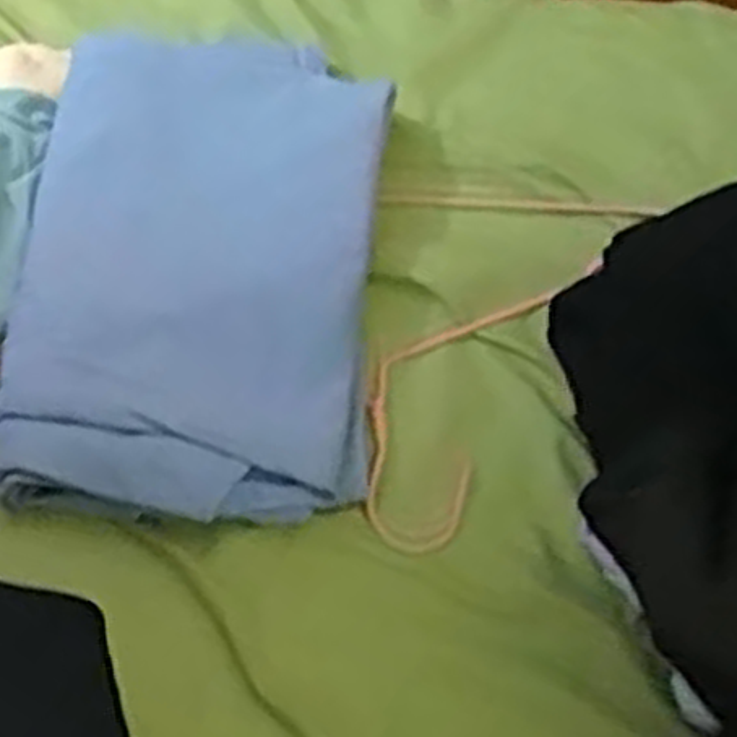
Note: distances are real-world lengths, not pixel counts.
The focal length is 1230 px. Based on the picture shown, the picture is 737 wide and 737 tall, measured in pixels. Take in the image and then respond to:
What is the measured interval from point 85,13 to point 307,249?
0.675 feet

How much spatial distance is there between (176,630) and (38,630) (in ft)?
0.489

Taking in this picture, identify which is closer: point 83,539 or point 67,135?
point 83,539

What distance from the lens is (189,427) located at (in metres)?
0.542

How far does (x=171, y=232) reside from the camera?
0.611 m

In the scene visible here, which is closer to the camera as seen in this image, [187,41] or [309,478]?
[309,478]

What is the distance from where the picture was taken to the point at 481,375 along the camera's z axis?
0.620 metres

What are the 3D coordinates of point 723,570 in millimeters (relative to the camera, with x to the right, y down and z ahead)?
(130, 74, 470)

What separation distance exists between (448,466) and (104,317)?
17.8 cm

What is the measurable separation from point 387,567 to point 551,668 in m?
0.082

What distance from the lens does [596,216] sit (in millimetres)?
645

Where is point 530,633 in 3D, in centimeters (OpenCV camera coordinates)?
(7.0, 11.6, 55.4)

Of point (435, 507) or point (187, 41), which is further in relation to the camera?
point (187, 41)

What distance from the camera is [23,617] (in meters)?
0.391

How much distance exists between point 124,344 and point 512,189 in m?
0.225

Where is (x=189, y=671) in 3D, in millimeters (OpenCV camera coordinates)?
(-77, 129, 532)

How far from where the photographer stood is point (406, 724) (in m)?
0.531

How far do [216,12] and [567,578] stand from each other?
36.1cm

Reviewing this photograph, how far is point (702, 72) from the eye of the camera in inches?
25.81

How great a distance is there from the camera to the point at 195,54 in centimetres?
64.3

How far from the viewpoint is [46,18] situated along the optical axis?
674mm
